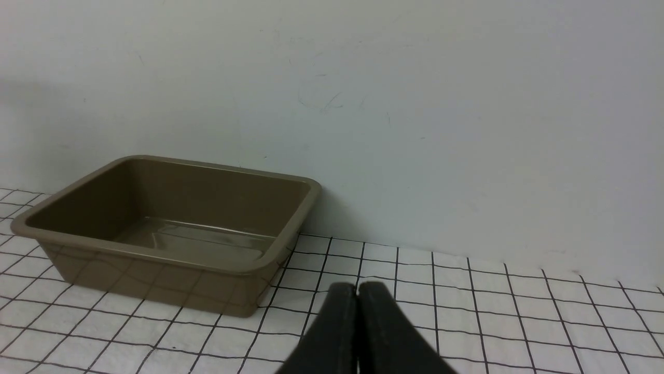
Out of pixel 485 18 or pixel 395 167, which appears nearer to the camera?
pixel 485 18

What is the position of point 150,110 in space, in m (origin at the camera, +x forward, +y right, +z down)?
(0.669, -0.272, -0.121)

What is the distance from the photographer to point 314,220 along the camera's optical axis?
69.4 centimetres

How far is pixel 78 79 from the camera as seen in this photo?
26.41 inches

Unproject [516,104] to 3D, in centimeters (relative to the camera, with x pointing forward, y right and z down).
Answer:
(55.7, 20.5, -10.7)

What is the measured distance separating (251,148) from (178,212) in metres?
0.16

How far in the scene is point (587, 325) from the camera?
54.7cm

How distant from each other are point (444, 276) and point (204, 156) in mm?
380

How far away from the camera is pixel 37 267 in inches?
23.95

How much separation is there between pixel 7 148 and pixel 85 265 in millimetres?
373

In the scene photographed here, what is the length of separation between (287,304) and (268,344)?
0.218 ft

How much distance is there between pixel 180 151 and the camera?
0.69 meters

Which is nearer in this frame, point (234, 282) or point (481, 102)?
point (234, 282)

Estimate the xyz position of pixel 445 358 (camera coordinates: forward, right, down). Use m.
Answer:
(0.492, 0.108, 0.169)

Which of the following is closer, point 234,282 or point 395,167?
point 234,282

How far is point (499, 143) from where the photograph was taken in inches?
22.92

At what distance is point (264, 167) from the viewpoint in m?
0.67

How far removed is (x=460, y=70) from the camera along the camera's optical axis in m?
0.55

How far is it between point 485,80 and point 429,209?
0.18m

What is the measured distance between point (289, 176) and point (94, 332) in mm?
300

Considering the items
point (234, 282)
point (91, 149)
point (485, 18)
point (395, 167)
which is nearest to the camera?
point (234, 282)

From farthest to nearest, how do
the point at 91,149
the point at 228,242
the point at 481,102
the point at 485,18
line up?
the point at 91,149
the point at 228,242
the point at 481,102
the point at 485,18

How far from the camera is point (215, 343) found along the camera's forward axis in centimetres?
49.5
